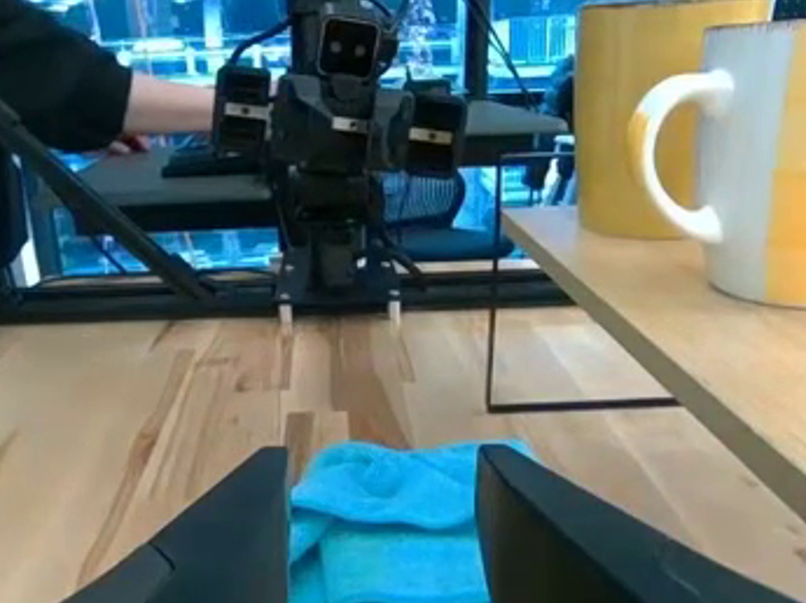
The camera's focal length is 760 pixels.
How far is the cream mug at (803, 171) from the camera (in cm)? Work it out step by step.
Physical size: about 10.3 cm
Opposite edges: (803, 22), (803, 305)
Apparent size = 305 - 22 = 283 px
Depth = focal length * physical size / apparent size = 760 * 10.3 / 283 = 27.7 cm
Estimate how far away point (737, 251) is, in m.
0.299
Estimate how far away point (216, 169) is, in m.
1.276
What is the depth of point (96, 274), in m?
0.864
